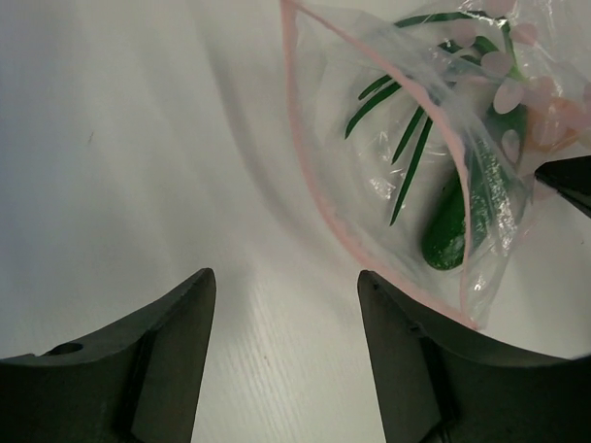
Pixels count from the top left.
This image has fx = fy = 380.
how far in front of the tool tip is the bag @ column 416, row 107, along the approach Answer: It's 209 mm.
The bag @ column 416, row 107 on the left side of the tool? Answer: no
